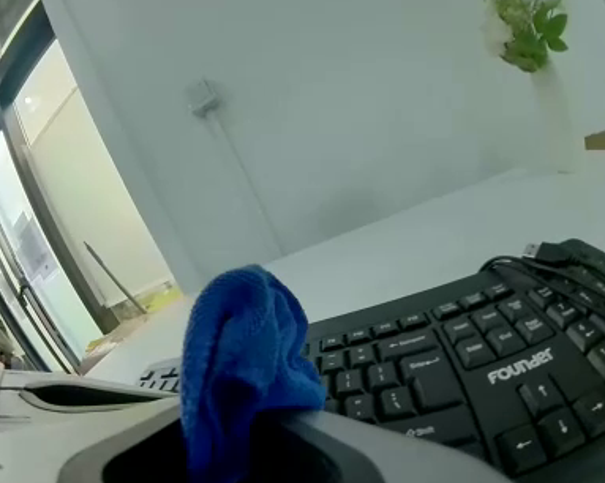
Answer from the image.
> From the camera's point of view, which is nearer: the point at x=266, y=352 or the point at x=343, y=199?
the point at x=266, y=352
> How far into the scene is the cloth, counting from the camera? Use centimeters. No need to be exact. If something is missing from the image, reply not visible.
7 cm
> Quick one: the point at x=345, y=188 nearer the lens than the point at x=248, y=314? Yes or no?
no
